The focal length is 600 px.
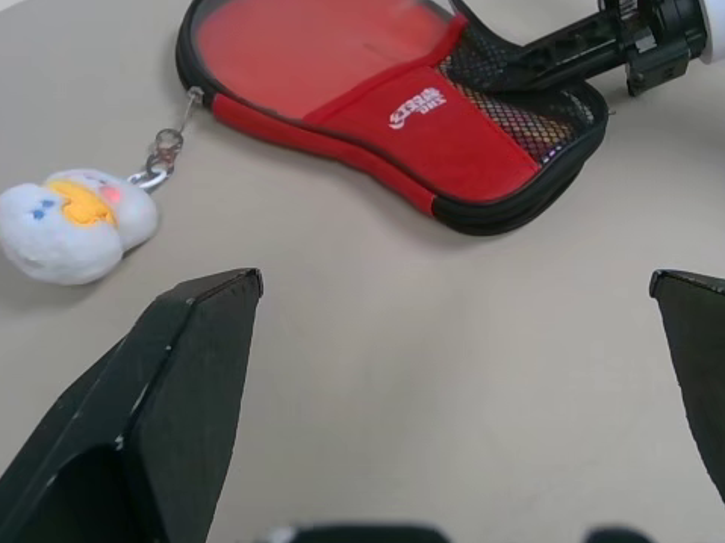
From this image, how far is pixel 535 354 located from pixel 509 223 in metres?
0.065

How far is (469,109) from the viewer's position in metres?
0.305

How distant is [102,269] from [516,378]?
17.7cm

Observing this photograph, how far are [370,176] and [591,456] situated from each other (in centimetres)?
16.4

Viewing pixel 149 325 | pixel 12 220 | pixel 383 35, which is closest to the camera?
pixel 149 325

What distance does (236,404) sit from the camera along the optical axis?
93 mm

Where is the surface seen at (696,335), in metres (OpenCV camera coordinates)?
(0.051, 0.010, 0.087)

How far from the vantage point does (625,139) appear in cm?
30.4

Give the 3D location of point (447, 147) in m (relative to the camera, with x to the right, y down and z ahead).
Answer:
(0.042, -0.061, 0.290)

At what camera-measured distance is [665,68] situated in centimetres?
27.8

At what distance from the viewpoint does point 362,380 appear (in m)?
0.238

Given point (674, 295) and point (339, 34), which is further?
point (339, 34)

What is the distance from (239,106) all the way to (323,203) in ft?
0.250

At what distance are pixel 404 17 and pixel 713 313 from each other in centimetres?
32.3

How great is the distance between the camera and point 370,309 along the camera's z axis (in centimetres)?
25.6

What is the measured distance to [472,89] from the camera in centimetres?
31.4

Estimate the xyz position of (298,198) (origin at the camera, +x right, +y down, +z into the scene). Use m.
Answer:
(-0.030, -0.036, 0.292)

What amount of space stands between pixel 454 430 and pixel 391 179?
123 millimetres

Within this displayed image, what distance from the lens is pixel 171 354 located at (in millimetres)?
70

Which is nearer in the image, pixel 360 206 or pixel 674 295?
pixel 674 295

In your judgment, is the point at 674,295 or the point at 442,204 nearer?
the point at 674,295

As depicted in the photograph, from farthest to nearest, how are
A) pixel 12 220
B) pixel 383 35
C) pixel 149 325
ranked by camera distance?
pixel 383 35, pixel 12 220, pixel 149 325

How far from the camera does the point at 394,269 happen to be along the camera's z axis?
26.7cm
